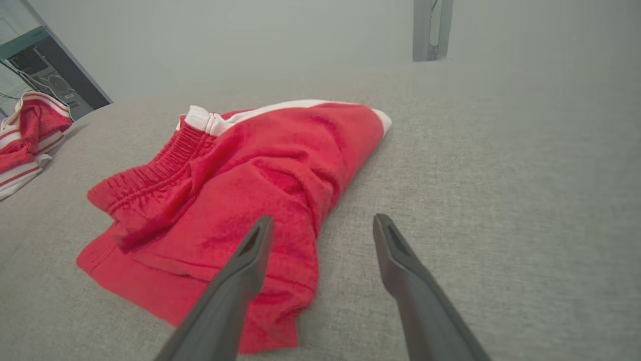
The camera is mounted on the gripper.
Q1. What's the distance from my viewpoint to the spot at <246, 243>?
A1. 8.8cm

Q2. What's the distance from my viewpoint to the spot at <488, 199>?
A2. 13.5cm

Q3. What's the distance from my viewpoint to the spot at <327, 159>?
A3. 13.5cm

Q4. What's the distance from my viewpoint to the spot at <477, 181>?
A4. 14.4cm

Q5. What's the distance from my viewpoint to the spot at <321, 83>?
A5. 28.7cm

